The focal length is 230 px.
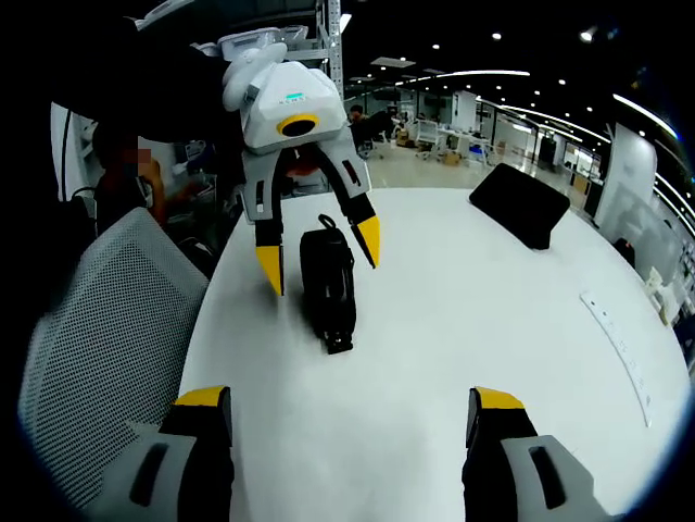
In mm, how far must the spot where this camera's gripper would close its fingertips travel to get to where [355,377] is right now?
71

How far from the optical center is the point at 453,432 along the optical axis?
0.473ft

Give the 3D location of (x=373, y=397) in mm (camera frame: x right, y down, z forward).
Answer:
(20, 103, 176)

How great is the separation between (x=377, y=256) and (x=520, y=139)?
615.8 centimetres

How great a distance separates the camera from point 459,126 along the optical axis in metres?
4.087

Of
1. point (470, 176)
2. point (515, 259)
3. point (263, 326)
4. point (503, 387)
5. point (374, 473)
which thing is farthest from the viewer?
point (470, 176)

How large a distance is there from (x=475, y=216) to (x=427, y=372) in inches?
15.20

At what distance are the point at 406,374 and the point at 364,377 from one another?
39 mm

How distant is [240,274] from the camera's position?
305mm

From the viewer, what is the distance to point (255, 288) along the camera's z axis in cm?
28.3

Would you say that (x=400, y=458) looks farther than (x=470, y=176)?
No

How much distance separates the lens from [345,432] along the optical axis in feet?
0.502

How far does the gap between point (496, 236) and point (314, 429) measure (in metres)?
0.434

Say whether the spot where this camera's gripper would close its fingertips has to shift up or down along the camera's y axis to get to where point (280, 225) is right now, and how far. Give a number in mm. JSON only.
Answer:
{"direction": "up", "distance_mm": 107}

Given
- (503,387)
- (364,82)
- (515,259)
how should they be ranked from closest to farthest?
(503,387), (515,259), (364,82)

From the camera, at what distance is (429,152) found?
3.580 metres

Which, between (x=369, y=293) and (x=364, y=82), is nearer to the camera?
(x=369, y=293)

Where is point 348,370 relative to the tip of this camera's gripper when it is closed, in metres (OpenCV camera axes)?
(-0.005, 0.024, 0.072)

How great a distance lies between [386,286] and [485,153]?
507.5cm

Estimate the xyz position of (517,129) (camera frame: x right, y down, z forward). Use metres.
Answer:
(3.989, -3.467, 3.508)

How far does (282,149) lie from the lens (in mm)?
173

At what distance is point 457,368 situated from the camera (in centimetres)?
19.1

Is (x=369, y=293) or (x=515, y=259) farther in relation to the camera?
(x=515, y=259)

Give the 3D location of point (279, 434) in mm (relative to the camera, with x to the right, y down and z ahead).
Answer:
(-57, 129, 149)

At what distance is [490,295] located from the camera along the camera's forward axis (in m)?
0.261

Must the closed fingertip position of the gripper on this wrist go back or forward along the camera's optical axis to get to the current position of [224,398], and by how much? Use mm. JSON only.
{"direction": "back", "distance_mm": 39}

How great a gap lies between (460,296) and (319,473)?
24.5cm
